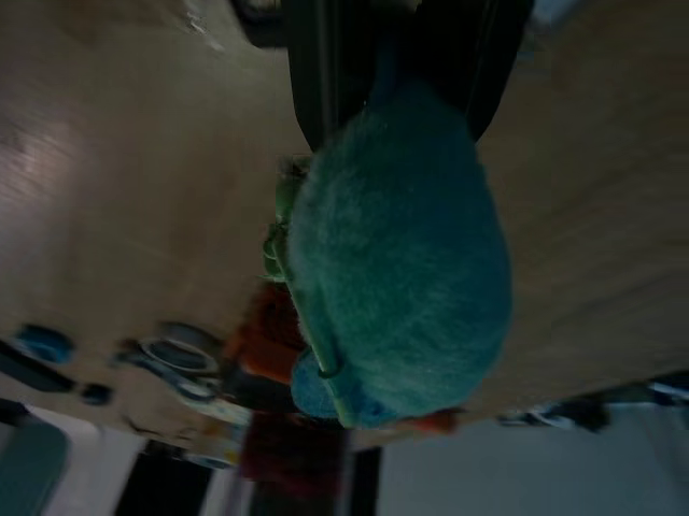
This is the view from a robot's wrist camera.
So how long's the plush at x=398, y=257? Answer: ~5.4 centimetres
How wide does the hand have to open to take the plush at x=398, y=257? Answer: ~3.6 centimetres
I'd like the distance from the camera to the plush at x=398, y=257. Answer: ~6.3 centimetres
